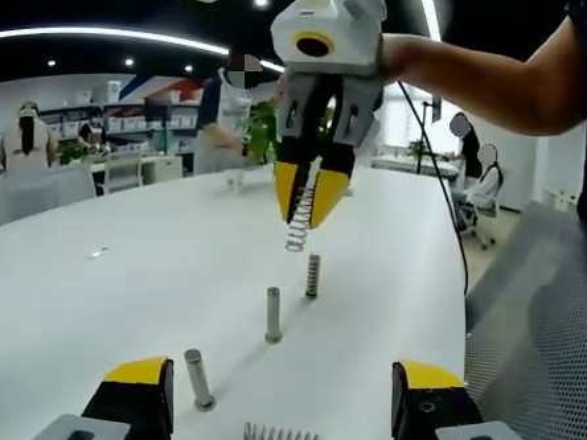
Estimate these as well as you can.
As for the point at (224,110) and the point at (357,300), the farther away is the point at (224,110).
Of the point at (70,271) and the point at (146,87), the shallower in depth is the point at (70,271).
Measured from the camera, the point at (505,196) is three hundred eighty-nine centimetres away.
In the real scene, the point at (146,87) and the point at (505,196) are separated by seven hundred one centimetres, point to point.
